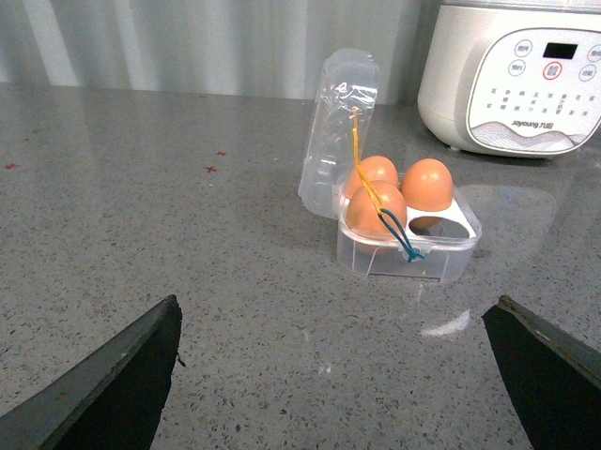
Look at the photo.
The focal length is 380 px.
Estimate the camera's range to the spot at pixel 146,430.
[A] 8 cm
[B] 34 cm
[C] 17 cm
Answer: A
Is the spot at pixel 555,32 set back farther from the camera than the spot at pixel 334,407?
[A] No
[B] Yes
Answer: B
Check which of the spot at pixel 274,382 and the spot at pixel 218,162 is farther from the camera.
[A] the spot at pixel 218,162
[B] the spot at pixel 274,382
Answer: A
